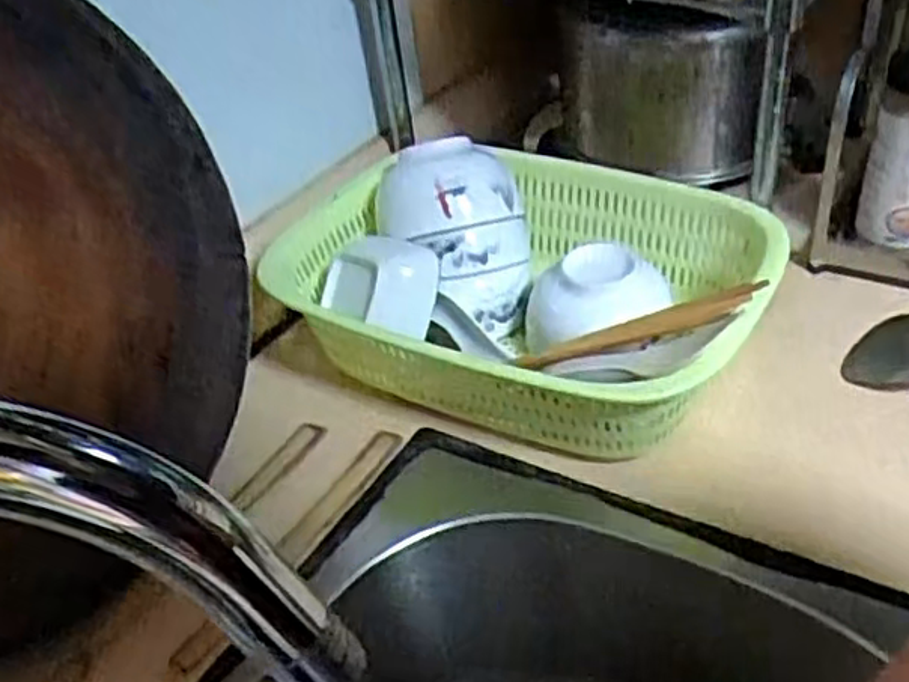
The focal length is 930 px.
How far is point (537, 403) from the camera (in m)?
0.635
